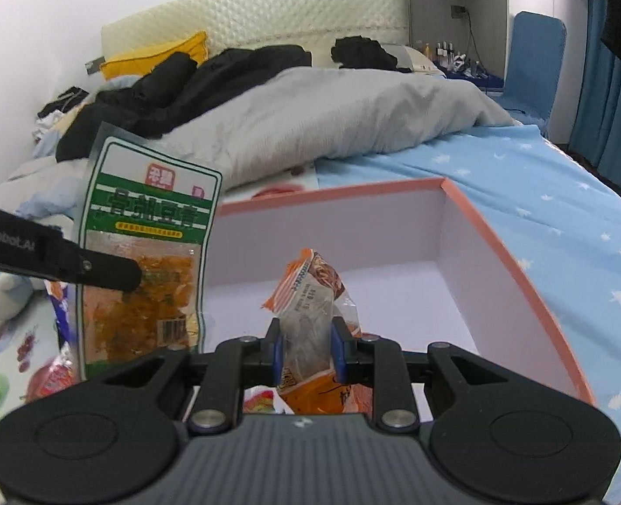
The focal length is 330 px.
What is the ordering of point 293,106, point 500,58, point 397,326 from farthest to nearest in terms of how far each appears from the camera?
point 500,58 → point 293,106 → point 397,326

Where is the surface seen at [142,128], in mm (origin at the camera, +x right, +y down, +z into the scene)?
(-378, -279, 622)

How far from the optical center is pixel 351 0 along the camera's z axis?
4.539ft

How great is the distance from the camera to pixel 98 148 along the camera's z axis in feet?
0.473

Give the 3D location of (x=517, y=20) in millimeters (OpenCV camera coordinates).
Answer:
(1040, -1151, 1051)

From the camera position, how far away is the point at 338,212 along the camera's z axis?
0.342 metres

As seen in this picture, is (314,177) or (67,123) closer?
(314,177)

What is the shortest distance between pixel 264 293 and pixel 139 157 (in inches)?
9.69

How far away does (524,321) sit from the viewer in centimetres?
20.2

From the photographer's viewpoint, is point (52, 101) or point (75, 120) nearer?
point (75, 120)

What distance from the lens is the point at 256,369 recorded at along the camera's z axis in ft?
0.291

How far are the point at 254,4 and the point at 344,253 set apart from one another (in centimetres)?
170.7

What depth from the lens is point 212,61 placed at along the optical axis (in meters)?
0.809

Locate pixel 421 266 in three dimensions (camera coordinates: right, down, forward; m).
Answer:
(0.137, 0.018, 0.386)

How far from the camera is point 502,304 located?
235mm

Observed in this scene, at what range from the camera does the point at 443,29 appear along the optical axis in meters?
1.505

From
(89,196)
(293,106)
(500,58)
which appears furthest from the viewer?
(500,58)

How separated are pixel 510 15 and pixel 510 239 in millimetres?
1559

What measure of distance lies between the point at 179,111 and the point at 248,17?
1.204 meters

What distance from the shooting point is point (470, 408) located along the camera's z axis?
2.19 inches

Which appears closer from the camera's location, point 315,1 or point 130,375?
point 130,375

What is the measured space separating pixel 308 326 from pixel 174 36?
1925 mm
